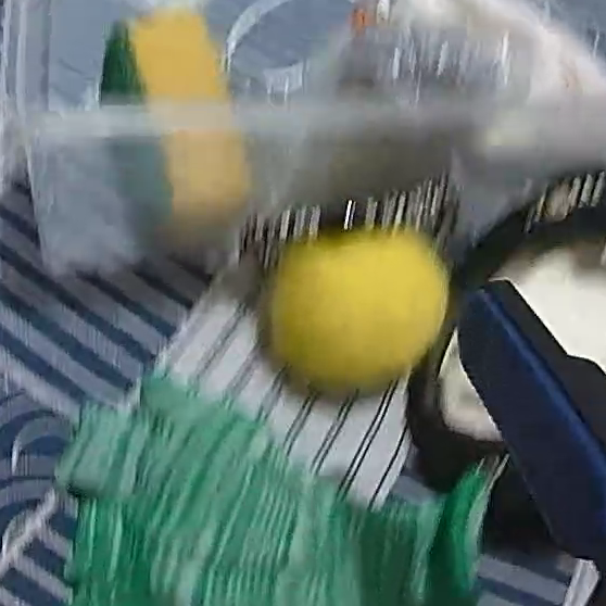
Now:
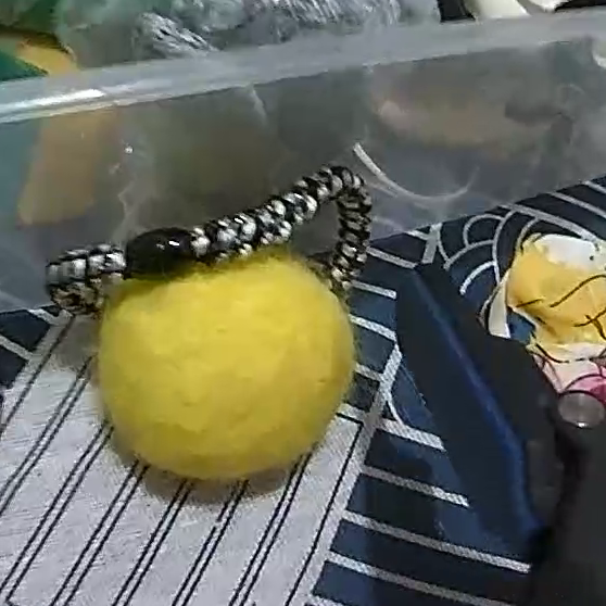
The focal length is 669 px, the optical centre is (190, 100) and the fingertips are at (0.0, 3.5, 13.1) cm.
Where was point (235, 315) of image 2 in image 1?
[374, 273]
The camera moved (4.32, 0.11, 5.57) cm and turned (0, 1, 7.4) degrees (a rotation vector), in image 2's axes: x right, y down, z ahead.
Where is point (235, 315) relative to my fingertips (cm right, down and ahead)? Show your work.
In image 1: (374, 273)
Lens distortion: too large to triangulate
Depth ≈ 10.5 cm
Right of the camera = (x − centre x) × depth / focal length = (235 − 190) × 10.5 / 669 = 0.7 cm
Down from the camera = (y − centre y) × depth / focal length = (315 − 100) × 10.5 / 669 = 3.4 cm
Offset = (right, down, depth) − fingertips = (0.7, 3.4, 10.5) − (0.0, 3.5, 13.1) = (0.7, -0.1, -2.6) cm
Between the fingers? yes
